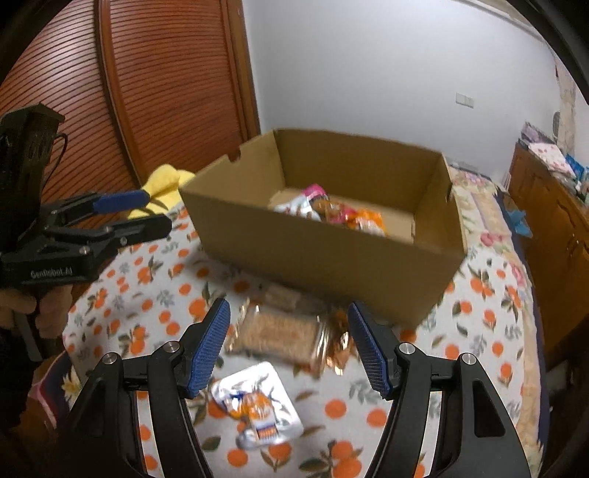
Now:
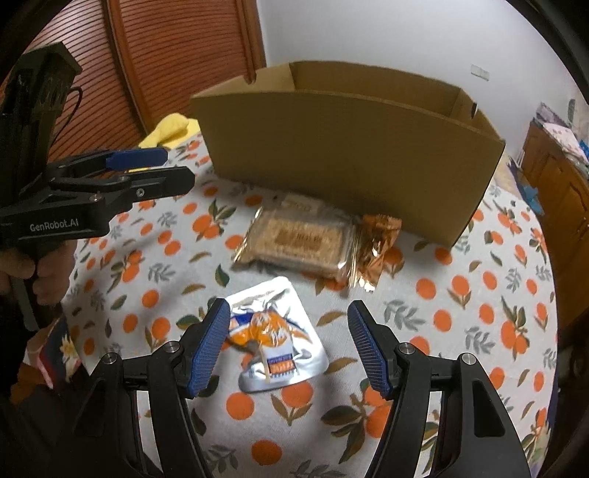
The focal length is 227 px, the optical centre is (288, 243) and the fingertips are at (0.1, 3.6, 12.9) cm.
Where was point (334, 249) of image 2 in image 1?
[308, 342]
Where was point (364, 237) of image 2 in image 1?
[334, 330]
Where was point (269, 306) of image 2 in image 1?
[257, 388]
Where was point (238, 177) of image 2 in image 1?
[227, 261]
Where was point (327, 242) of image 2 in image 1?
[302, 336]
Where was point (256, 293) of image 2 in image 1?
[246, 377]
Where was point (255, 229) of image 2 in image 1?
[243, 324]
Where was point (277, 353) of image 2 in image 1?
[263, 424]
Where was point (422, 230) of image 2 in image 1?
[389, 315]
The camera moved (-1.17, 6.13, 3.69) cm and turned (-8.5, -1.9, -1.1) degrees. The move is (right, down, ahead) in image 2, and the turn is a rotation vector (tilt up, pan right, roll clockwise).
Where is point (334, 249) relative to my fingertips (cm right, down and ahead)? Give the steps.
Match in image 1: (308, 342)
Lens distortion: too large to triangulate
Depth by eye ≈ 17.8 cm
Right of the camera = (x - centre x) · depth / focal length = (334 - 288) · 17.8 / 227 = 3.6 cm
Down from the camera = (y - centre y) · depth / focal length = (249 - 243) · 17.8 / 227 = 0.5 cm
Offset = (right, down, depth) - fingertips = (3.6, 0.5, 17.8) - (0.1, 3.6, 12.9) = (3.5, -3.1, 4.9) cm
Would the fingertips close on that exact spot? no
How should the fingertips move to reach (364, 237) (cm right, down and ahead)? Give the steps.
Match in image 1: (334, 330)
Lens distortion: too large to triangulate
Depth by eye ≈ 18.6 cm
Right of the camera ≈ 6.5 cm
Down from the camera ≈ -0.5 cm
Offset = (right, down, depth) - fingertips = (6.5, -0.5, 18.6) - (0.1, 3.6, 12.9) = (6.4, -4.1, 5.7) cm
Would the fingertips close on that exact spot? no
